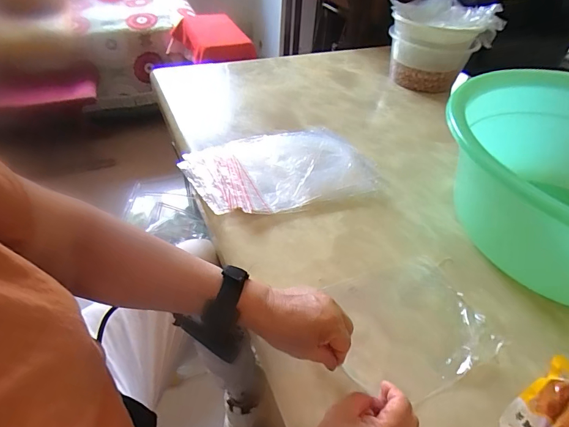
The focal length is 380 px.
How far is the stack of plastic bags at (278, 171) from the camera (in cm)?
70.5
